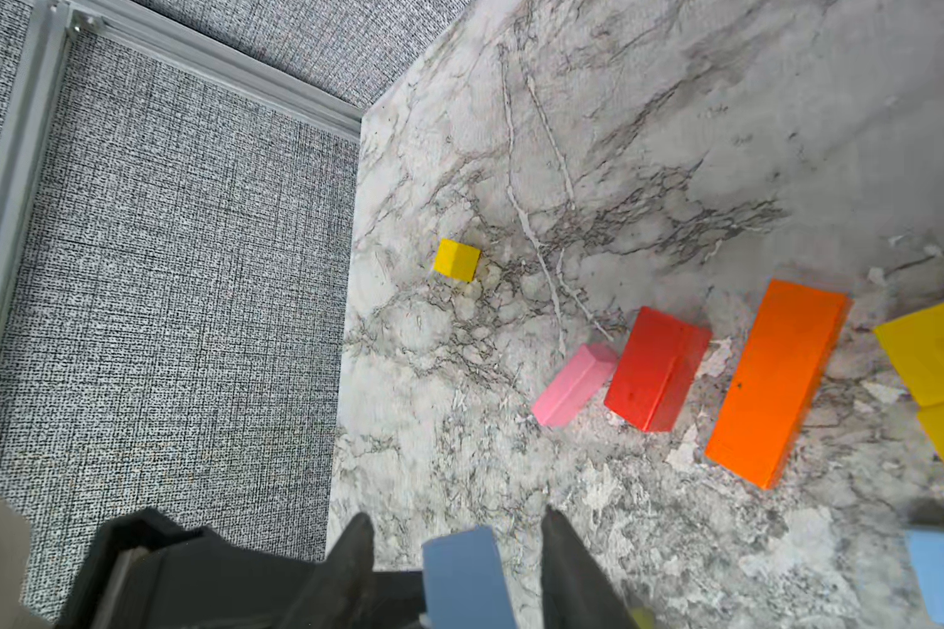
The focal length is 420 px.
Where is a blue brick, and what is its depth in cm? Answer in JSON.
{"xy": [466, 605], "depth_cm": 8.0}
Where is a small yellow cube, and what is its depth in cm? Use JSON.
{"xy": [455, 259], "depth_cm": 40.4}
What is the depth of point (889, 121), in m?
0.195
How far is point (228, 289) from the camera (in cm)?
62.8
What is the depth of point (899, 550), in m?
0.172
